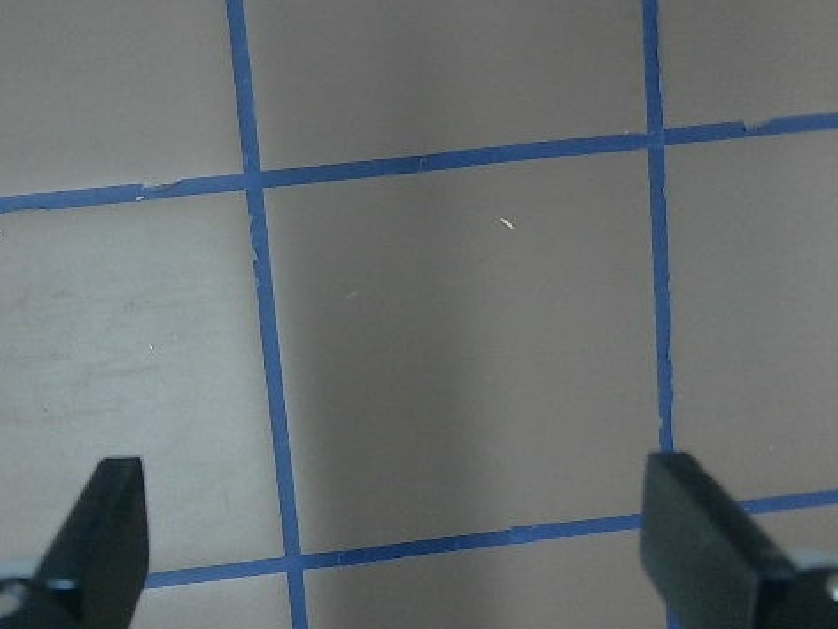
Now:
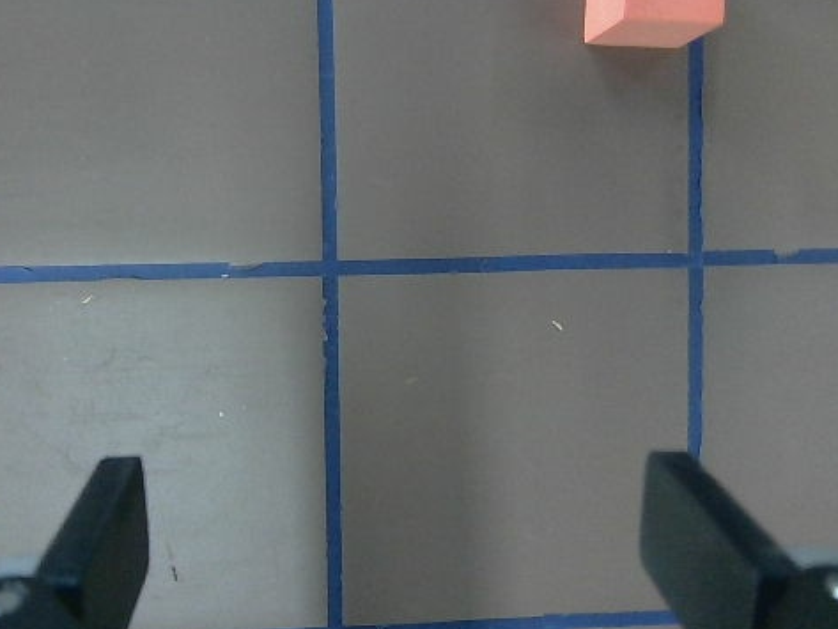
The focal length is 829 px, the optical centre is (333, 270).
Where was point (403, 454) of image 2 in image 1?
[349, 374]
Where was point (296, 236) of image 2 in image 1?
[213, 148]
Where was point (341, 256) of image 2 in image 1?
[264, 166]
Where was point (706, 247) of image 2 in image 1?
[666, 124]
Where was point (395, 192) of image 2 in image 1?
[318, 90]
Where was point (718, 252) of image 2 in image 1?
[680, 129]
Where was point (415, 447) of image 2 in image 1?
[362, 365]
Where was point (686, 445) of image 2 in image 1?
[654, 343]
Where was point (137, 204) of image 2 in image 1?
[34, 127]
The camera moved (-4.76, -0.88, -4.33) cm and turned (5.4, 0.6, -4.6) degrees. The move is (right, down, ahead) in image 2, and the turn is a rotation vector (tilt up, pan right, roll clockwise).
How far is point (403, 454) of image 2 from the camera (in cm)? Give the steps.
Same point in image 1: (349, 374)
Lens distortion: small
Corrected for the turn = (349, 374) rotated by (-5.4, -0.6, 4.6) degrees = (329, 455)
Shift in x = 329 - 403 = -74 px
Pixels from centre = 329 - 333 = -4 px
Depth = (focal length * move right - pixels from centre * move ahead) / shift = (829 * (-4.76) - (-4) * (-4.33)) / (-74) = (-3946.04 - 17.32) / (-74) = -3963.36 / (-74) = 53.6 cm
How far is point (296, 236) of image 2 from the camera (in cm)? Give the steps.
Same point in image 1: (213, 148)
Lens distortion: small
Corrected for the turn = (213, 148) rotated by (-5.4, -0.6, 4.6) degrees = (212, 217)
Shift in x = 212 - 296 = -84 px
Pixels from centre = 212 - 333 = -121 px
Depth = (focal length * move right - pixels from centre * move ahead) / shift = (829 * (-4.76) - (-121) * (-4.33)) / (-84) = (-3946.04 - 523.93) / (-84) = -4469.97 / (-84) = 53.2 cm
